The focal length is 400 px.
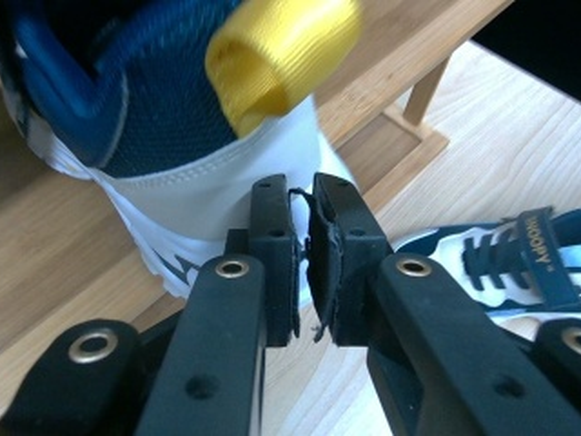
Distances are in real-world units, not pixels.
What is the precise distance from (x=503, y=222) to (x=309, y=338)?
18.3cm

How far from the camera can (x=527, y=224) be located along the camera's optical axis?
11.45 inches

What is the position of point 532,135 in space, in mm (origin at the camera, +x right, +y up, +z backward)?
(264, 90, -439)

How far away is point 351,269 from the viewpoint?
8.8 cm

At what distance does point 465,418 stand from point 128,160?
0.110m

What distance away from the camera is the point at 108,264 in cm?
15.9

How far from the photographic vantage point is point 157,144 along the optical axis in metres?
0.117

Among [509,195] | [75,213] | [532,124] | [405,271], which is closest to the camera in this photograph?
[405,271]

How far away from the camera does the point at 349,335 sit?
0.305ft

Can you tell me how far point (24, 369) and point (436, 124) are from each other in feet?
1.411

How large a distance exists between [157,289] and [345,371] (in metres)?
0.214

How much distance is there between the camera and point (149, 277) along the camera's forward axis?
0.156 meters

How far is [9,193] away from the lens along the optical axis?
0.176 meters

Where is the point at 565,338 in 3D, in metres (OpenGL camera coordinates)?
(0.043, -0.019, -0.064)

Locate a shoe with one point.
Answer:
(541, 264)

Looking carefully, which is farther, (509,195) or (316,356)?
(509,195)

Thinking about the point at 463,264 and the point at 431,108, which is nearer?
the point at 463,264

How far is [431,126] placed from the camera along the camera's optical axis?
1.448 ft
